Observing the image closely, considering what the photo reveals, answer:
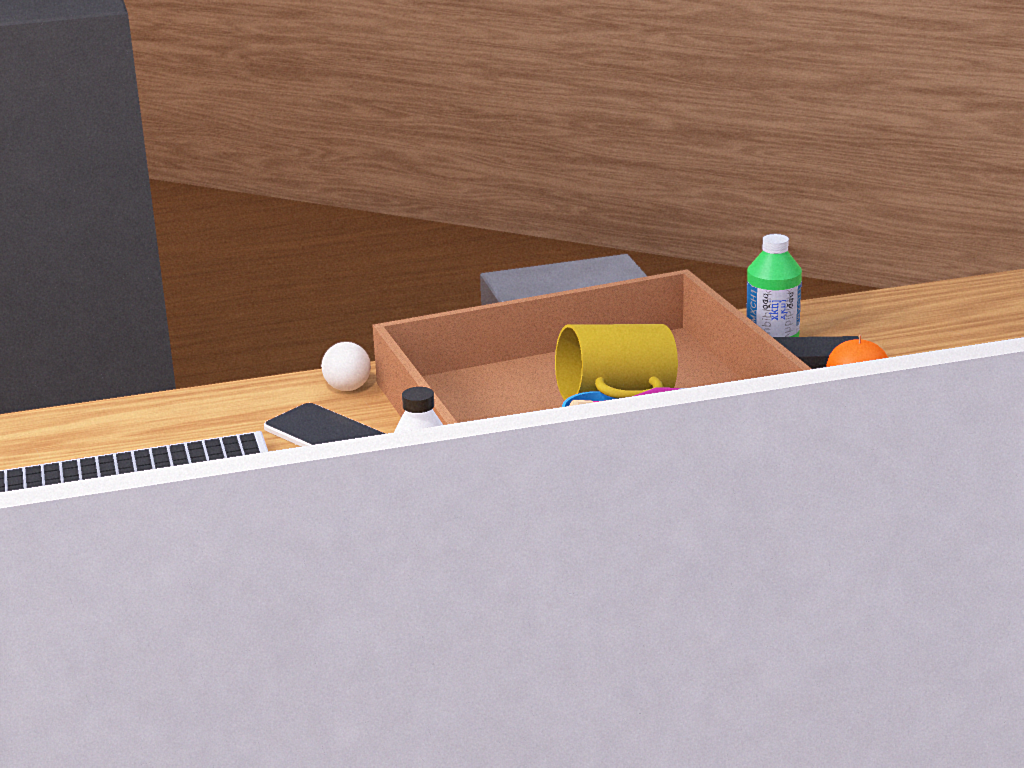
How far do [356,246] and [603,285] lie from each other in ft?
9.836

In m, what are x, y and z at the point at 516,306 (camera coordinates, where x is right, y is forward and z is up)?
(0.005, 2.116, 0.091)

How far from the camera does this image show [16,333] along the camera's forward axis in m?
2.845

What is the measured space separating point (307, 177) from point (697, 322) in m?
3.382

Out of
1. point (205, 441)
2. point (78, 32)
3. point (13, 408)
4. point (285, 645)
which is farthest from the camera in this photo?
point (13, 408)

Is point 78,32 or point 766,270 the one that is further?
point 78,32

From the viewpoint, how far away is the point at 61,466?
1912 mm

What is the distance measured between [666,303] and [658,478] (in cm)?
102.7

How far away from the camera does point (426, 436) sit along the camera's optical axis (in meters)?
1.128

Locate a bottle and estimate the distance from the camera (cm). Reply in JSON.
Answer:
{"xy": [775, 289], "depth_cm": 211.6}

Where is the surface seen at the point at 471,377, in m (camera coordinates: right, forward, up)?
(-0.047, 2.102, 0.008)

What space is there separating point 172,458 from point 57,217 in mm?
996

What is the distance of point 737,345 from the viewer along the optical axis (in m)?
2.069

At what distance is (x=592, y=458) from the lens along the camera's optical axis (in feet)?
3.795

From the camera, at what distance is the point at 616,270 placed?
4.064 m

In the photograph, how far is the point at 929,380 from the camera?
120.1 cm

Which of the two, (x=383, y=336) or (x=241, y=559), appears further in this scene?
(x=383, y=336)

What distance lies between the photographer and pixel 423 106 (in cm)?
510.6
